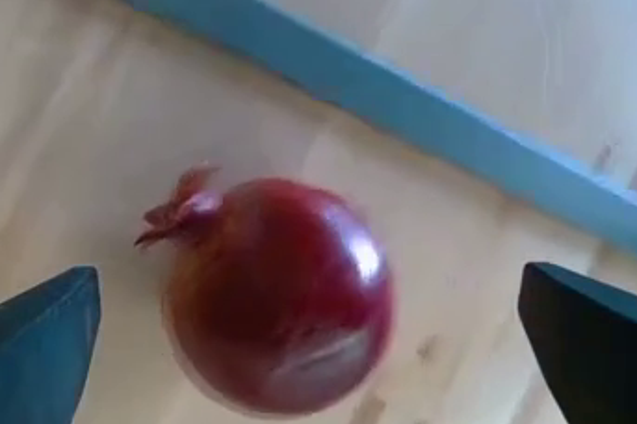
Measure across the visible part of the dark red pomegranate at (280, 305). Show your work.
Physical size ≈ 4.4 cm
Edge pixels: (238, 187), (317, 407)
Apparent size = √((317 − 238)² + (407 − 187)²) = 234 px
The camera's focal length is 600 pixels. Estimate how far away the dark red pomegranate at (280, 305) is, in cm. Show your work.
Distance = focal length × physical size ÷ apparent size = 600 × 4.4 ÷ 234 = 11.3 cm
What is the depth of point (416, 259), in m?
0.156
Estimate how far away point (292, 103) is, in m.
0.146
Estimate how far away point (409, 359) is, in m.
0.157
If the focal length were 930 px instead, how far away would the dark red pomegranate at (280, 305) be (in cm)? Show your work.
Distance = focal length × physical size ÷ apparent size = 930 × 4.4 ÷ 234 = 17.5 cm
